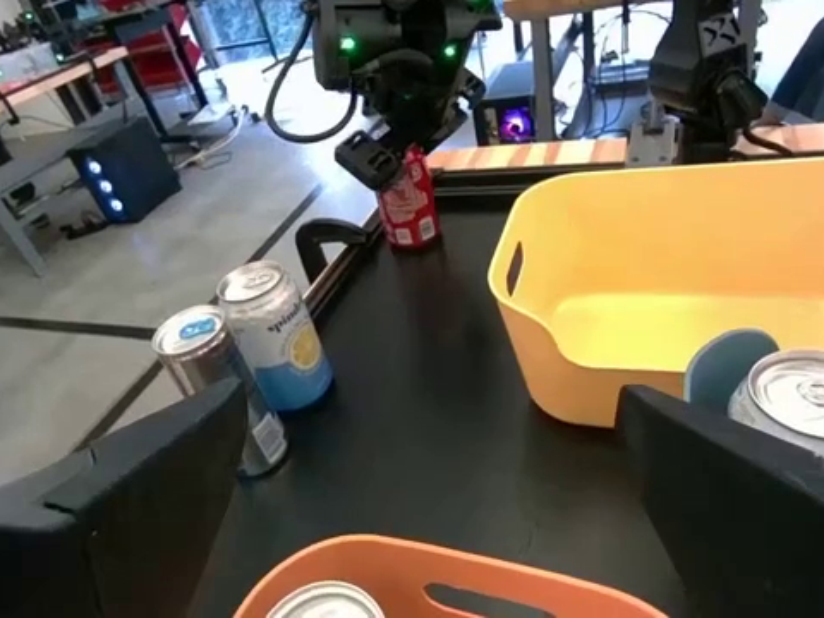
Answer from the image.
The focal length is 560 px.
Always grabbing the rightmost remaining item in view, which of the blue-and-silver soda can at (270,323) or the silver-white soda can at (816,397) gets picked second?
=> The blue-and-silver soda can
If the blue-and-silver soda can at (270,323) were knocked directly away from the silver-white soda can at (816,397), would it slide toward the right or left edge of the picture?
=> Left
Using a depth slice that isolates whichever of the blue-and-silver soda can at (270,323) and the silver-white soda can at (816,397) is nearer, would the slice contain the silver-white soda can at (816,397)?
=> Yes
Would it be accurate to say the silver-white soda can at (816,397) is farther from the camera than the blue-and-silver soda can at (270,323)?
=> No
